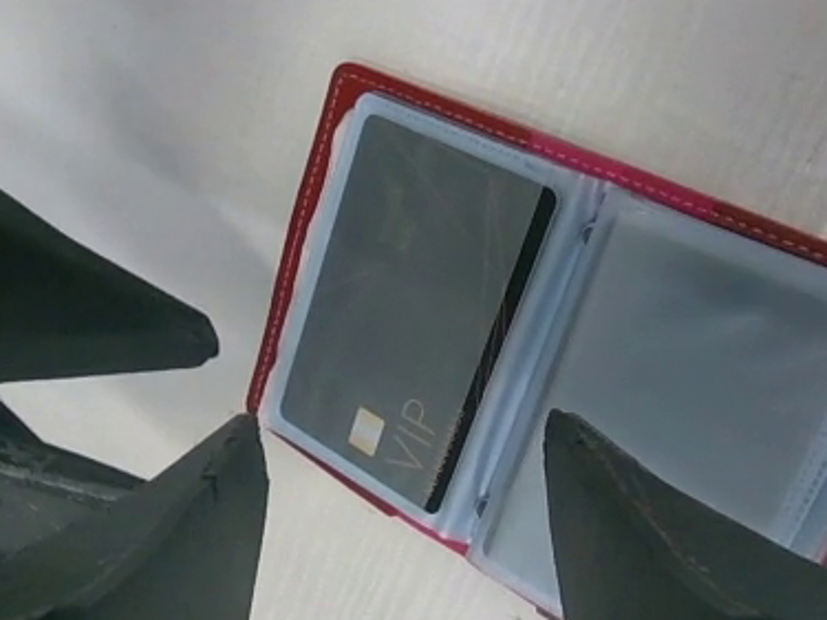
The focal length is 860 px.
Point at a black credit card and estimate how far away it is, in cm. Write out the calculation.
Pixel: (439, 232)
Endpoints: (346, 456), (465, 153)
Apparent size = √((465 − 346)² + (456 − 153)²) = 326 px
Real size ≈ 8.4 cm
Distance from the camera = focal length × real size / apparent size = 860 × 8.4 / 326 = 22.2 cm
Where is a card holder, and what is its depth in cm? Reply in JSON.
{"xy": [484, 276], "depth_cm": 19.7}
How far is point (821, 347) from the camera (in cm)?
16.2
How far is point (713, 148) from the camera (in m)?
0.175
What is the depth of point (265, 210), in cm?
24.0
